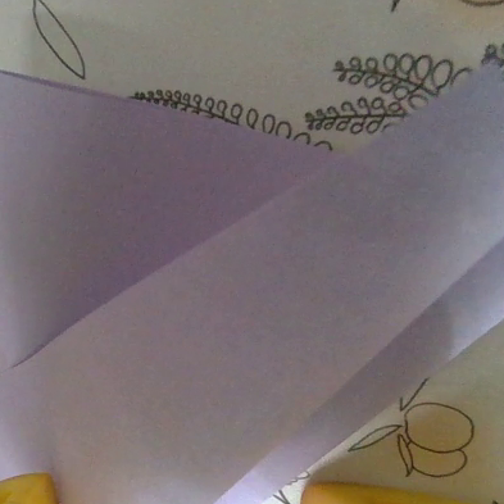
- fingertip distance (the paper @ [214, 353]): 33 mm.
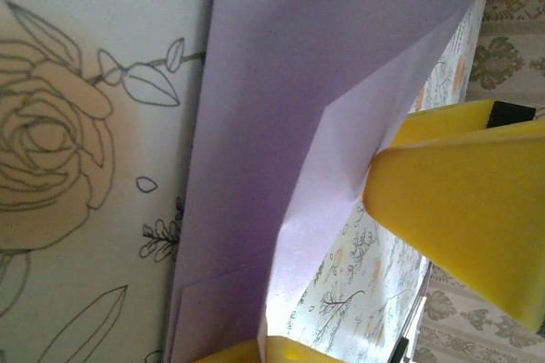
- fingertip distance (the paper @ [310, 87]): 66 mm.
